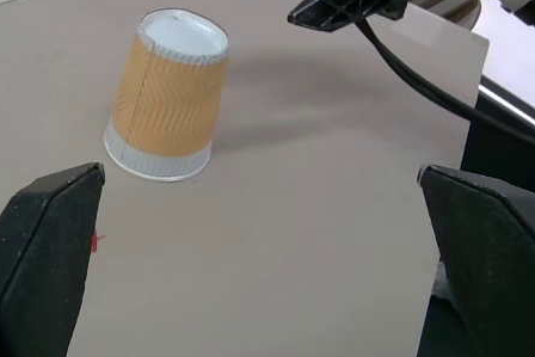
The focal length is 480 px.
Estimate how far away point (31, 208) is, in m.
0.074
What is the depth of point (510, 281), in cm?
7.2
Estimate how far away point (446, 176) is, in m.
0.094
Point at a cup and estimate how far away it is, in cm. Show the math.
Location: (161, 128)
Opposite edges: (146, 178), (197, 14)
Span in the image = √((197 − 146)² + (178 − 14)²) = 172 px
Real span ≈ 10.1 cm
Depth = focal length × real span ÷ span in the image = 480 × 10.1 ÷ 172 = 28.2 cm
